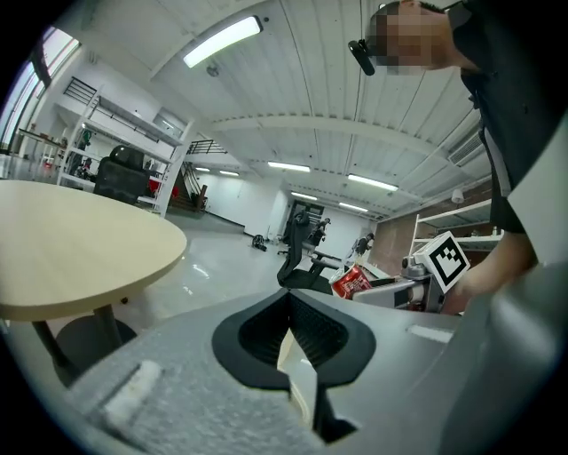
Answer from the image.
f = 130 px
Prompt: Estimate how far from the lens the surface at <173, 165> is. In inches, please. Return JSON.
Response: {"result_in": 88.0}

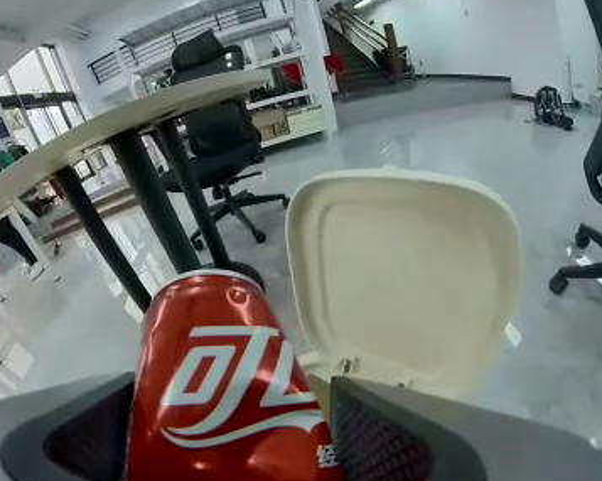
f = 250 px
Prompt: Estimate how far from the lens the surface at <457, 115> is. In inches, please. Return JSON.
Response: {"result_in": 119.4}

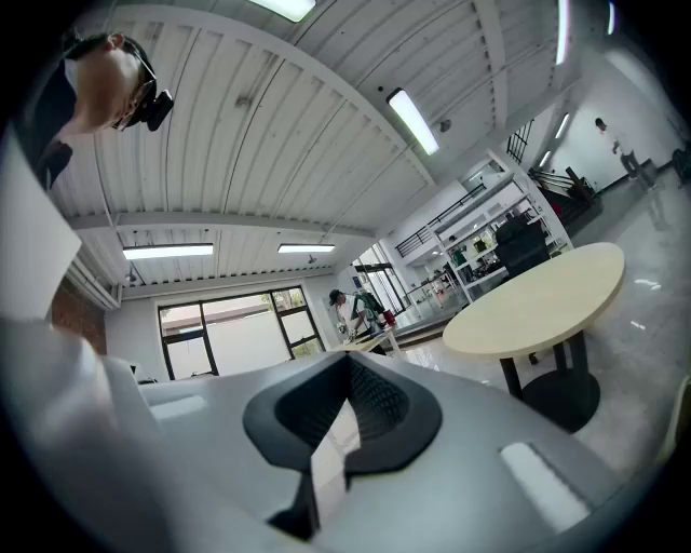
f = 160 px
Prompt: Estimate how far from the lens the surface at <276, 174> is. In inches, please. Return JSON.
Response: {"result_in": 66.1}

